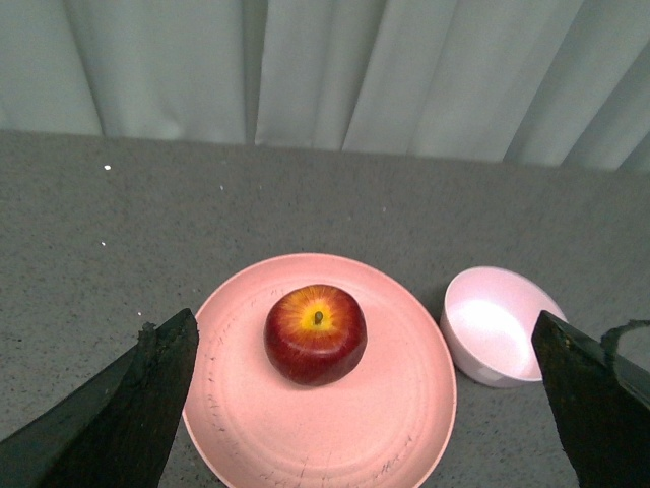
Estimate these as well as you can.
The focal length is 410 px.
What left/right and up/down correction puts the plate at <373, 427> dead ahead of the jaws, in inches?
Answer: right by 1.1, down by 8.5
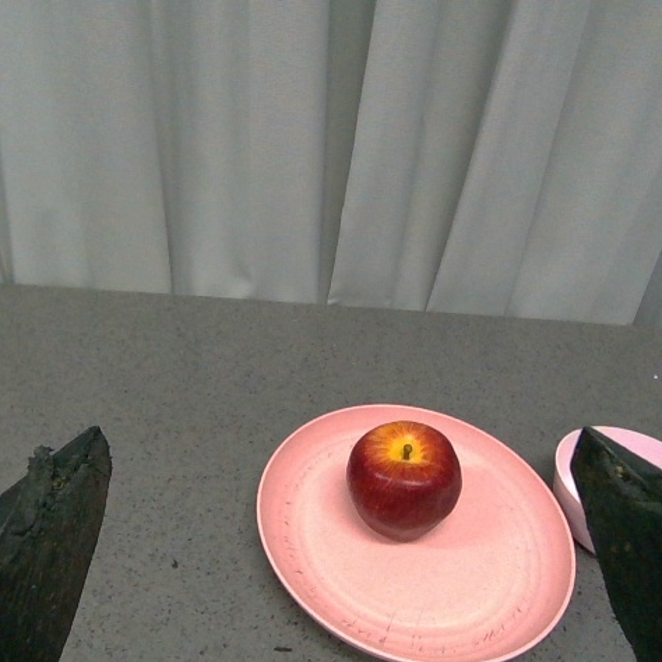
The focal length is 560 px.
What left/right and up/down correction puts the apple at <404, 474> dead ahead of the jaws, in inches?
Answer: right by 2.8, down by 7.7
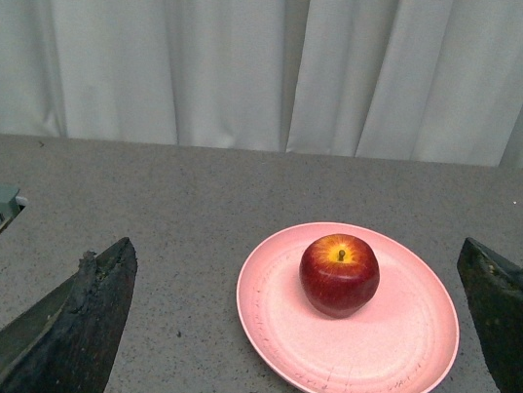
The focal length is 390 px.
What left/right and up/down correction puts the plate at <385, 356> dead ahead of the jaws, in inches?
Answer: right by 4.4, down by 10.5
